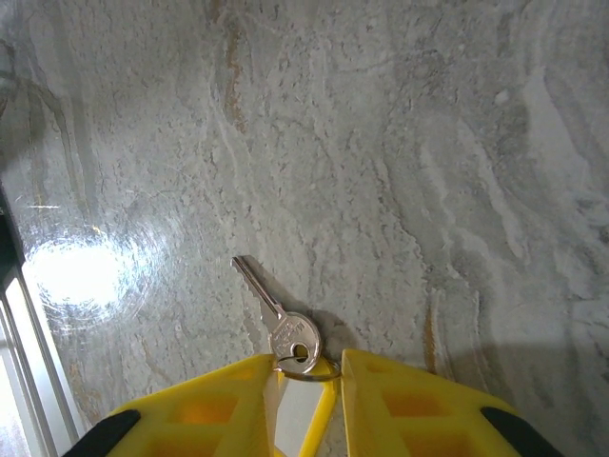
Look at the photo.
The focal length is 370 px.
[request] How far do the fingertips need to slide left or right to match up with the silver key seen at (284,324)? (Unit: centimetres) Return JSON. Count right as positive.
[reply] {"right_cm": -0.7}
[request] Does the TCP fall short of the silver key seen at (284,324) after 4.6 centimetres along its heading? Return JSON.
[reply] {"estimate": false}
